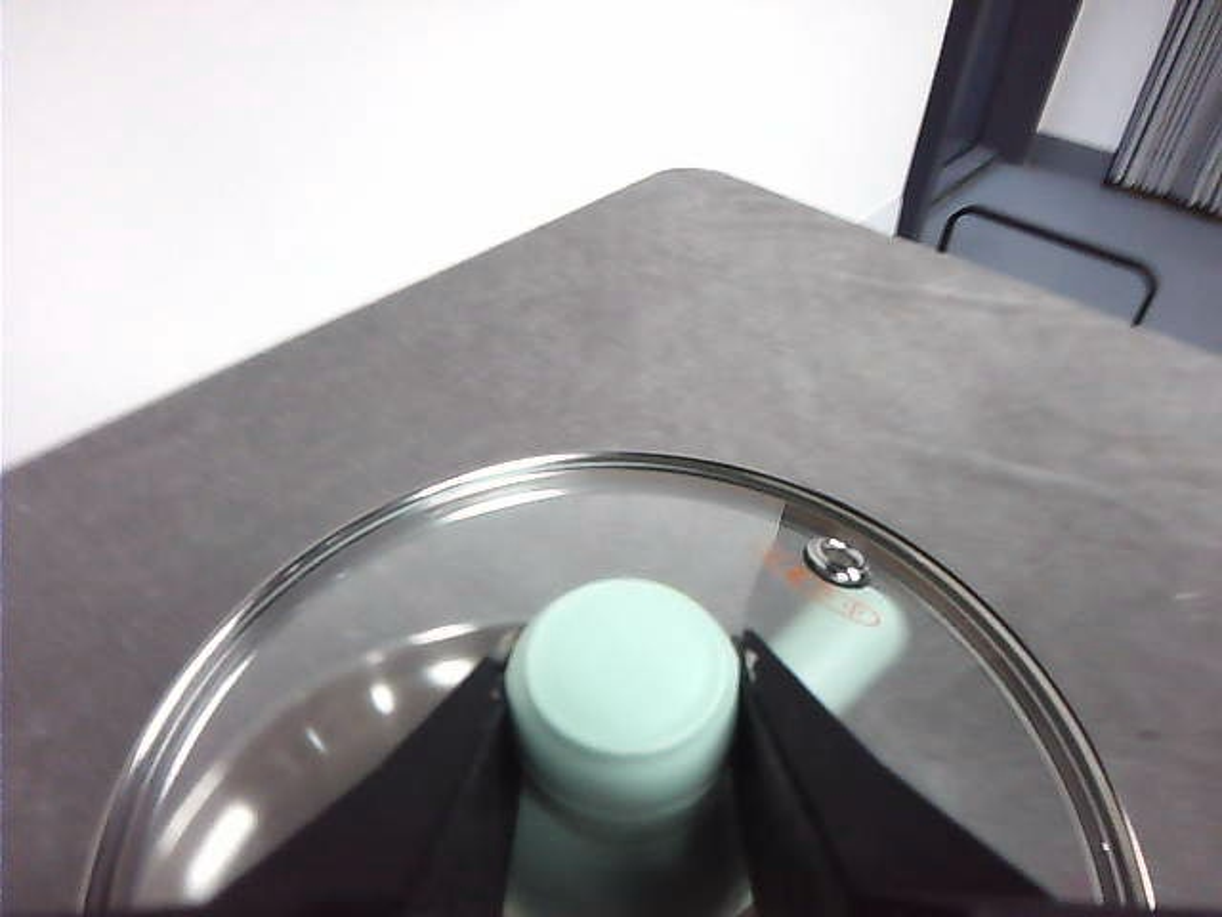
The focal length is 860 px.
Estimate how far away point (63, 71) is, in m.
0.413
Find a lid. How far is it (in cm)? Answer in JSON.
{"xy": [354, 640], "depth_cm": 17.3}
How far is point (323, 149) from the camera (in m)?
0.542
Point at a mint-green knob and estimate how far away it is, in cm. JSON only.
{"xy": [621, 679], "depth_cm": 10.7}
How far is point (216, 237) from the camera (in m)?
0.513
